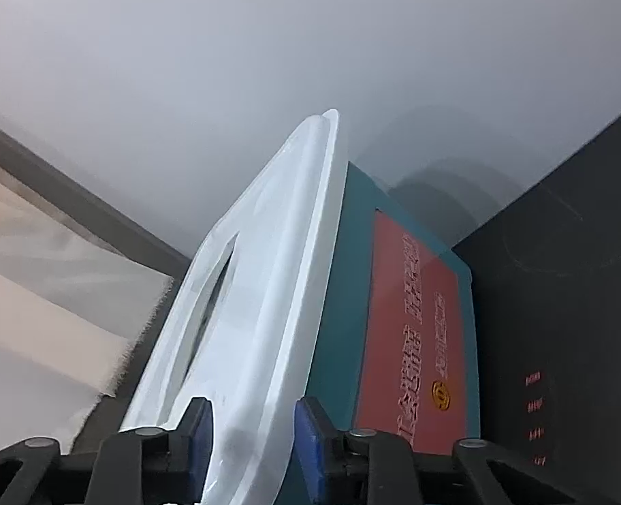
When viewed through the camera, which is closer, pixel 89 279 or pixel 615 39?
pixel 615 39

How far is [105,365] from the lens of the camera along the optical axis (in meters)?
0.369

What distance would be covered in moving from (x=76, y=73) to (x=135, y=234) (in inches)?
7.66

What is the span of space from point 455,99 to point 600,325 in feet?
0.684

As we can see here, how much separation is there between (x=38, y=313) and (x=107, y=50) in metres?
0.237

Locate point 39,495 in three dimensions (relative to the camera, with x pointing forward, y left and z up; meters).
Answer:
(0.063, 0.041, -0.037)

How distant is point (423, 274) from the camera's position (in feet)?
1.013

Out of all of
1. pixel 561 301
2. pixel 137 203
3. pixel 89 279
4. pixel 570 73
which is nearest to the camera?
pixel 561 301

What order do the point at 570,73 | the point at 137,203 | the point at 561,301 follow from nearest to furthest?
the point at 561,301, the point at 570,73, the point at 137,203

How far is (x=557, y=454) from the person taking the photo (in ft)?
0.742

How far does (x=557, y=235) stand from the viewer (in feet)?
1.053

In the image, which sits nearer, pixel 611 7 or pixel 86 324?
pixel 611 7

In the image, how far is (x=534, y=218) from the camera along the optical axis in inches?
13.83

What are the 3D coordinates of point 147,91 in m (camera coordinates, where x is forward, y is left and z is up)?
(0.427, 0.144, 0.148)

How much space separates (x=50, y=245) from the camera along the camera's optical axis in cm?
42.8

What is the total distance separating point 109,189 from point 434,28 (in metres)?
0.372

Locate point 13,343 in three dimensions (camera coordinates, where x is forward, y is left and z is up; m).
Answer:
(0.343, 0.232, -0.069)

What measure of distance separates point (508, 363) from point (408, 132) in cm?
20.4

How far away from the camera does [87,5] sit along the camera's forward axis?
37.1 centimetres

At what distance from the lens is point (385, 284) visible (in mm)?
271

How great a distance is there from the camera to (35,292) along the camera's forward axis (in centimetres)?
38.2

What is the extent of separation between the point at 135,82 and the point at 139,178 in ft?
0.372

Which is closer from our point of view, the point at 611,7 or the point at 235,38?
the point at 611,7
